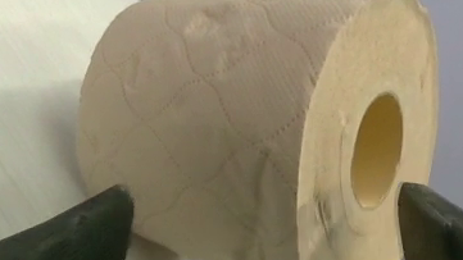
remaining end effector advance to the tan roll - 0.8 cm.
